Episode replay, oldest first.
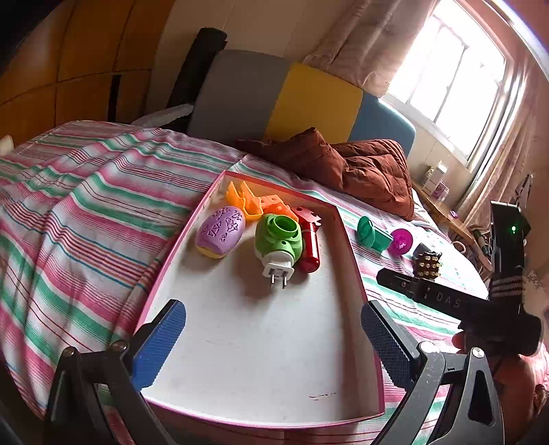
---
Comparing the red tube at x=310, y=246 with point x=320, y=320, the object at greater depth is the red tube at x=310, y=246.
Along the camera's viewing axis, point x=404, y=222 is 51.9 centimetres out.
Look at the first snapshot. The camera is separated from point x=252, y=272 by 21.6 centimetres.
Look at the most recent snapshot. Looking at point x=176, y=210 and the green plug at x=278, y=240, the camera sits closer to the green plug at x=278, y=240.
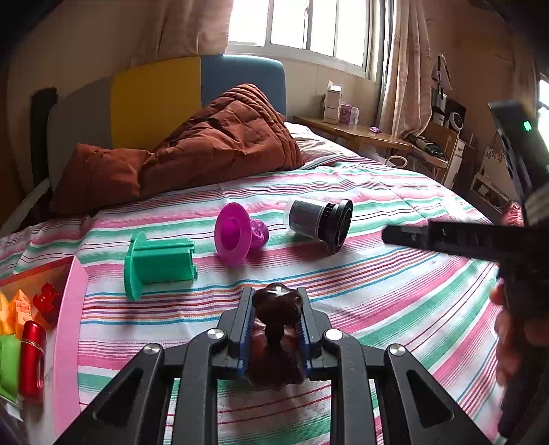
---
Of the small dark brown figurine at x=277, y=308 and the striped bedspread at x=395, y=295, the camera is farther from the striped bedspread.
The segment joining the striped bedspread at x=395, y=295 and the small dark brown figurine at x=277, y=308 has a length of 14.9 centimetres.
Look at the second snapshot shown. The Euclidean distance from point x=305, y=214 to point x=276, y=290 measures 13.1 centimetres.
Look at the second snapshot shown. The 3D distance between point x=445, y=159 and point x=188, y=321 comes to 197.4 centimetres.
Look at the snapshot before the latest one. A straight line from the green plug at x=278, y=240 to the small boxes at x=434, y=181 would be 131.7 centimetres long.
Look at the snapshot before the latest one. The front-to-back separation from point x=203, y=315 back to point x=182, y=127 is 72.9 centimetres.
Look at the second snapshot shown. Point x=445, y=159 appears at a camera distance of 120.6 centimetres.
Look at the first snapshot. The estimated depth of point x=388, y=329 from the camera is 7.8 centimetres.
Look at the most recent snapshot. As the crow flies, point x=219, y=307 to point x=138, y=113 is 83.8 centimetres.
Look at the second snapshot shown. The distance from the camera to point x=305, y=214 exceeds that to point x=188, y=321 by 7.2 centimetres.
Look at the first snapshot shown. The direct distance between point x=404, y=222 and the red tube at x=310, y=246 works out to 43.7 centimetres.
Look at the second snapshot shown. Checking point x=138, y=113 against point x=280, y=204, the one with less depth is point x=280, y=204.
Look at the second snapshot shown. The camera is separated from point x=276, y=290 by 10.0 centimetres.
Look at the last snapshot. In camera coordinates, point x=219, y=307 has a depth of 15.9 centimetres.
